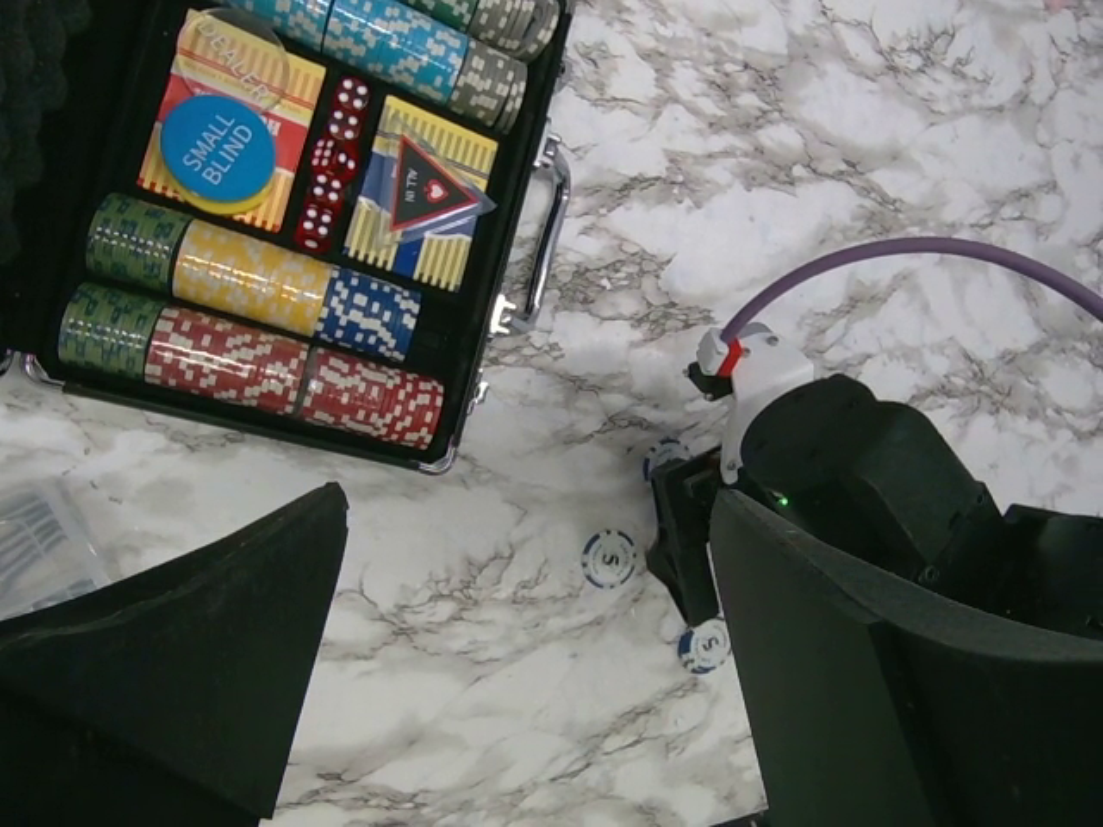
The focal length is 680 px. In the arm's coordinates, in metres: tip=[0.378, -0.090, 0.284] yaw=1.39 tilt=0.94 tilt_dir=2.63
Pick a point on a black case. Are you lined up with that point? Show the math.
Black case: at (121, 59)
Going straight down, the gripper lands at: (367, 456)
Offset right in the image ≈ -0.113 m
Offset up in the image ≈ 0.185 m
Image right, in the arm's axes = (cos(yaw), sin(yaw)) = (cos(1.39), sin(1.39)) = (0.180, 0.984)
Image up, in the arm's axes = (-sin(yaw), cos(yaw)) = (-0.984, 0.180)
Move = offset right · image right + offset up · image up = -0.113 · (0.180, 0.984) + 0.185 · (-0.984, 0.180) = (-0.202, -0.078) m
Goal = tip + move = (0.378, -0.090) + (-0.202, -0.078) = (0.176, -0.168) m
Length of the move = √((-0.202)² + (-0.078)²) = 0.217 m
Lined up (within 0.02 m)? 0.217 ≥ 0.02, so no
